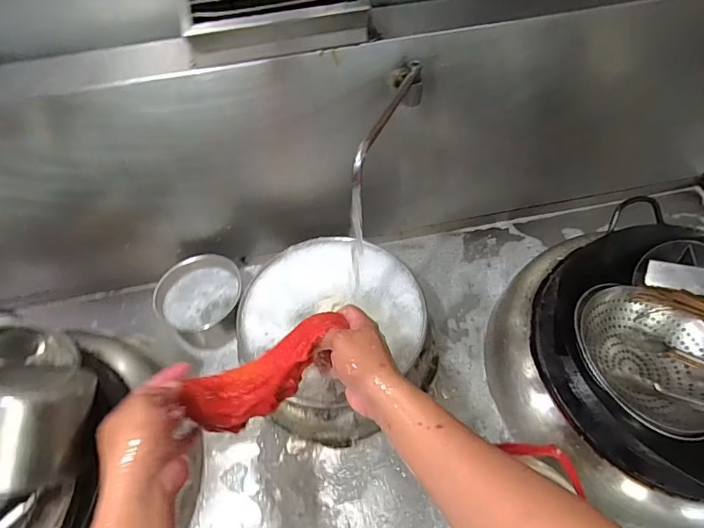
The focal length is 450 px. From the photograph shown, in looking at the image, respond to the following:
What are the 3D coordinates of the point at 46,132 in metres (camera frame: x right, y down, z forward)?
(-0.508, -0.219, 0.748)

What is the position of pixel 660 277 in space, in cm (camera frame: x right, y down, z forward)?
(50.5, 2.2, 73.5)

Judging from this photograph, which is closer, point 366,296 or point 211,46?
point 211,46

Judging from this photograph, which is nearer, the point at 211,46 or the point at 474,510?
the point at 474,510

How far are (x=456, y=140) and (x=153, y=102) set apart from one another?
0.573 m

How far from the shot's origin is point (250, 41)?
0.657 meters

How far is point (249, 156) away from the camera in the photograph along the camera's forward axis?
36.29 inches

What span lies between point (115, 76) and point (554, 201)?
97.6 cm

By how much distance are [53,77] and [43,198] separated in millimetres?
236

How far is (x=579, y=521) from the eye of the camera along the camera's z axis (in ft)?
1.134

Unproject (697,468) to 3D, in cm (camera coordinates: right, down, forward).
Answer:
(51.8, 30.7, 67.4)

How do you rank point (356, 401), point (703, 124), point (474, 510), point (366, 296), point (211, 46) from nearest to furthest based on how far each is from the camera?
1. point (474, 510)
2. point (356, 401)
3. point (211, 46)
4. point (366, 296)
5. point (703, 124)

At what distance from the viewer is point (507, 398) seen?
80.6 centimetres

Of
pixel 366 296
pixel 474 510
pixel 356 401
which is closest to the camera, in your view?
pixel 474 510

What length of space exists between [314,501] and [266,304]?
352 mm

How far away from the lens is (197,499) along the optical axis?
78.0cm

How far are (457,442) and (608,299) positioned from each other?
0.481 metres

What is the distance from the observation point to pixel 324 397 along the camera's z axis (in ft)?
2.347

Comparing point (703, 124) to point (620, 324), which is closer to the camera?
point (620, 324)

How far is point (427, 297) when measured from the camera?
99.0 centimetres

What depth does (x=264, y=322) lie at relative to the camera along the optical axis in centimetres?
81.7

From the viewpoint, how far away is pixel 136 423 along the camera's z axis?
0.421m

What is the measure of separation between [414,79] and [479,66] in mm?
165
